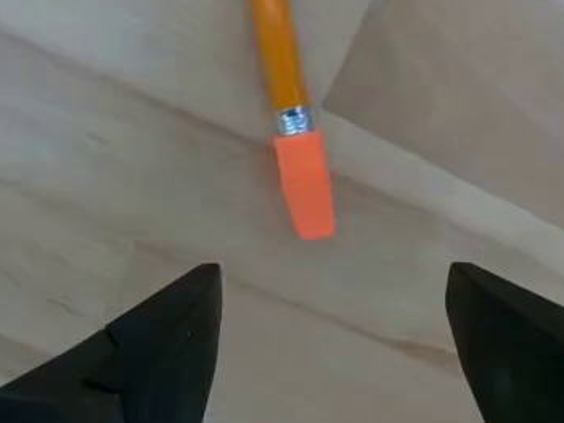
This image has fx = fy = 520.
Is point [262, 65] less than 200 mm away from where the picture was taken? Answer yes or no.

Yes.

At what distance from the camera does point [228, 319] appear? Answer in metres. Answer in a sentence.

Point [228, 319] has a depth from the camera of 0.131 m.

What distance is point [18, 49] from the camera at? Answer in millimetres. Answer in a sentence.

Along the camera's viewing axis, point [18, 49] is 110 mm out.

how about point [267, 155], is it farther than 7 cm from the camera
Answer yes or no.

Yes.

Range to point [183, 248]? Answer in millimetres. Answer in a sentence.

Point [183, 248] lies at roughly 125 mm from the camera.

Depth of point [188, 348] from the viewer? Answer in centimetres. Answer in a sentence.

Along the camera's viewing axis, point [188, 348] is 8.0 cm out.

